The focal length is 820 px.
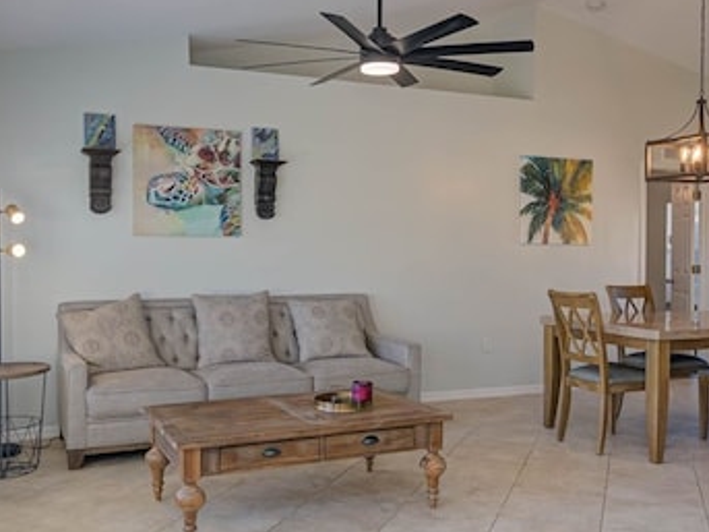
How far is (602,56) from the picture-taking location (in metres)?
7.34

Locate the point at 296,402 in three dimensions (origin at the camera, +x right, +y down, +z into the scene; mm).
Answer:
(-302, 706, 4268)

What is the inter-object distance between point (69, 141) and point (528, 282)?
392cm

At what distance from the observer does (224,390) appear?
5048 mm

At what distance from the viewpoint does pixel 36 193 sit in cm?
540

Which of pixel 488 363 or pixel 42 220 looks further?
pixel 488 363

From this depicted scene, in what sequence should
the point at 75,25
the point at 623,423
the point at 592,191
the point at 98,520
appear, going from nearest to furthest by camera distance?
the point at 98,520, the point at 75,25, the point at 623,423, the point at 592,191

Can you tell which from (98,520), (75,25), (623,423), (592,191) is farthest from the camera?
(592,191)

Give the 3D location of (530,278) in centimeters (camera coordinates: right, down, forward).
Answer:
(152, 10, 711)

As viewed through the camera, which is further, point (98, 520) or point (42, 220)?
point (42, 220)

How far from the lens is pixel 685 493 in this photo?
14.2 ft

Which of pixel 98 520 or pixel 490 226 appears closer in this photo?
pixel 98 520

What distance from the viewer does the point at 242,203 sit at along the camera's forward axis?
5979 millimetres

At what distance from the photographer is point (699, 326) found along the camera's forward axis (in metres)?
5.18

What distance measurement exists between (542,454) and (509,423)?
2.73ft

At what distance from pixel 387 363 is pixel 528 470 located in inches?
53.0

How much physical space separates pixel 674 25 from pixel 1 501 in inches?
244

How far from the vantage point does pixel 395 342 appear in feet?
19.1

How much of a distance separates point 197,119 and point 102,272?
1269 millimetres

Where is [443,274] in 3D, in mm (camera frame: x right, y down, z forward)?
(732, 65, 6758)

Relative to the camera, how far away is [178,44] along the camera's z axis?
5.71 m

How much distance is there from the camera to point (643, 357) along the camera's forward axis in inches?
228

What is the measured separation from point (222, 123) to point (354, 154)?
1093mm
